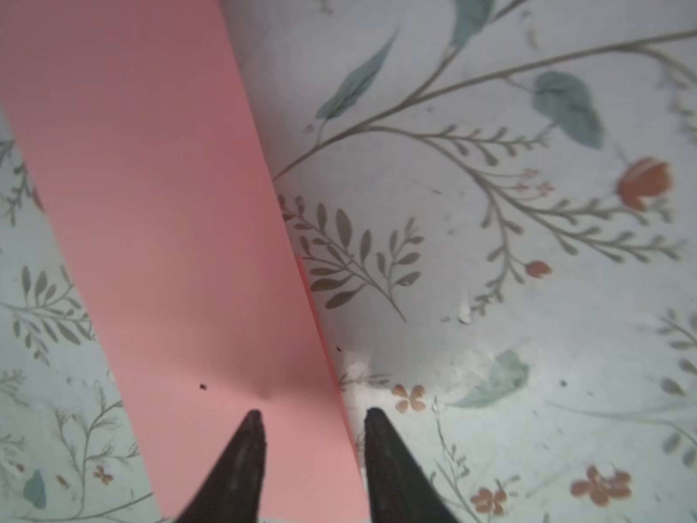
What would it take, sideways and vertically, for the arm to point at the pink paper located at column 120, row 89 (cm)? Centering the claw on the pink paper located at column 120, row 89 means moving it 6.3 centimetres to the left and 9.1 centimetres up.
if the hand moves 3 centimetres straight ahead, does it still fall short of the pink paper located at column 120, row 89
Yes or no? Yes
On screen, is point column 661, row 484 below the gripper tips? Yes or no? Yes.
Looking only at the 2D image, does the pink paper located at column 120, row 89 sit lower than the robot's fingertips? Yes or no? No.
